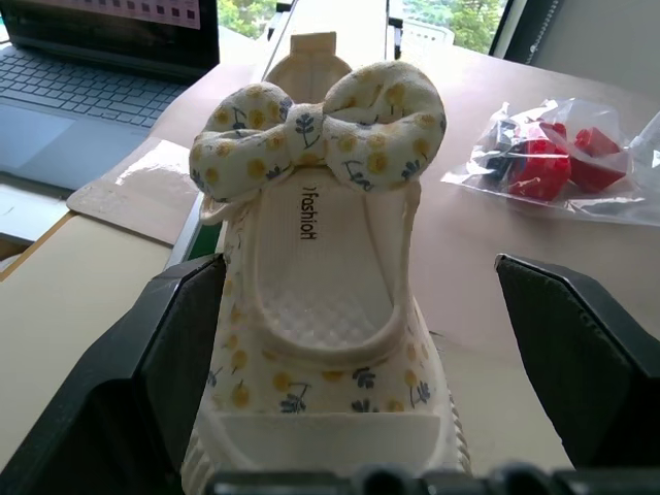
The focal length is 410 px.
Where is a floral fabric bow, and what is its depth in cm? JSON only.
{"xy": [376, 128], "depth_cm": 11.4}
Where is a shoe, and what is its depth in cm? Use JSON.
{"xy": [326, 381], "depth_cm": 11.0}
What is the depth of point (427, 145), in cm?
10.9
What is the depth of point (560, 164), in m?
0.293
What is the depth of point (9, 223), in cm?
29.4
